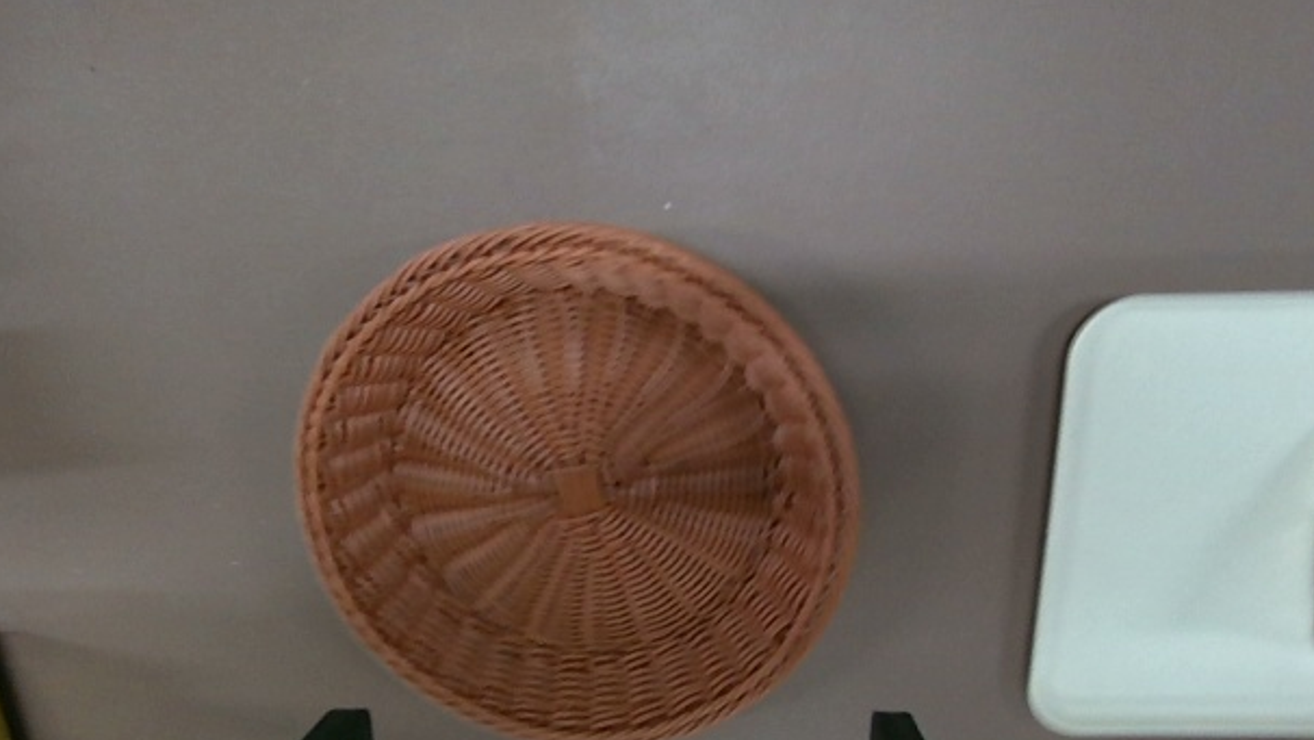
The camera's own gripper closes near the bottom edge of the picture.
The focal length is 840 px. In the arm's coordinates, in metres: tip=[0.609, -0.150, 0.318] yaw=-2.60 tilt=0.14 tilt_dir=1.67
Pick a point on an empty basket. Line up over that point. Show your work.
Empty basket: at (577, 487)
Going straight down, the gripper lands at: (699, 387)
Offset right in the picture ~ -0.069 m
Offset up in the picture ~ -0.058 m
Picture right, in the arm's axes = (cos(yaw), sin(yaw)) = (cos(-2.60), sin(-2.60)) = (-0.857, -0.516)
Picture up, in the arm's axes = (-sin(yaw), cos(yaw)) = (0.516, -0.857)
Move = offset right * picture right + offset up * picture up = -0.069 * (-0.857, -0.516) + (-0.058) * (0.516, -0.857) = (0.029, 0.085) m
Target = tip + move = (0.609, -0.150) + (0.029, 0.085) = (0.638, -0.065) m
Length of the move = sqrt(0.029**2 + 0.085**2) = 0.090 m
Lined up before the move (within 0.02 m)? 0.090 >= 0.02, so no
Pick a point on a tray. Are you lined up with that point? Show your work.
Tray: at (1184, 508)
Going straight down, the gripper lands at: (699, 387)
Offset right in the picture ~ 0.273 m
Offset up in the picture ~ -0.071 m
Picture right, in the arm's axes = (cos(yaw), sin(yaw)) = (cos(-2.60), sin(-2.60)) = (-0.857, -0.516)
Picture up, in the arm's axes = (-sin(yaw), cos(yaw)) = (0.516, -0.857)
Move = offset right * picture right + offset up * picture up = 0.273 * (-0.857, -0.516) + (-0.071) * (0.516, -0.857) = (-0.271, -0.080) m
Target = tip + move = (0.609, -0.150) + (-0.271, -0.080) = (0.338, -0.230) m
Length of the move = sqrt((-0.271)**2 + (-0.080)**2) = 0.283 m
Lined up (within 0.02 m)? 0.283 >= 0.02, so no
